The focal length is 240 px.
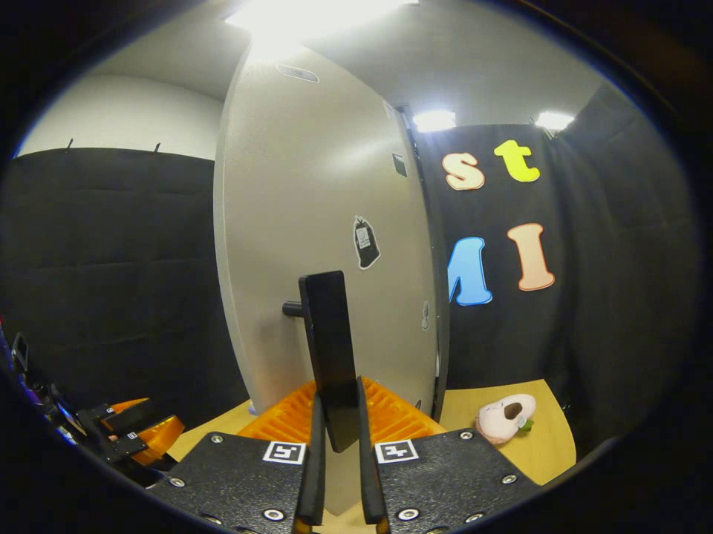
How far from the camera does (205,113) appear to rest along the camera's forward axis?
48.87 inches

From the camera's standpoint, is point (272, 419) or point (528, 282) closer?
point (272, 419)

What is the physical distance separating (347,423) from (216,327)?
2.924 ft

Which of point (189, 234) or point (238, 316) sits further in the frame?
point (189, 234)

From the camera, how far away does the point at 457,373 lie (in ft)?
2.79

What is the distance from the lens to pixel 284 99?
146mm

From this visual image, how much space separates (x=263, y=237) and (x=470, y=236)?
0.94 meters

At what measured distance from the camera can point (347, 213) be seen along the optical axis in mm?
194

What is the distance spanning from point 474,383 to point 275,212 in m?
1.07

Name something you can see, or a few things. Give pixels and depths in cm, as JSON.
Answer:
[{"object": "black door handle", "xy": [330, 348], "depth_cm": 12.4}]

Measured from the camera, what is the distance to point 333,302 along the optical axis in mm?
130

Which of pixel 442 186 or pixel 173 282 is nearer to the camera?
pixel 173 282

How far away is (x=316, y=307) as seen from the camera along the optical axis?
0.394 ft

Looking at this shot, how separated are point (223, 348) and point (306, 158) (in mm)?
948

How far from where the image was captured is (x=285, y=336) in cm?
13.3

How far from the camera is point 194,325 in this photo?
73.4 cm

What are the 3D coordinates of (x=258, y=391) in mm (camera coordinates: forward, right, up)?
(110, -55, -82)

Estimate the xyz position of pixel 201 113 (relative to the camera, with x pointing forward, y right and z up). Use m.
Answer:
(1.198, -1.204, 1.432)
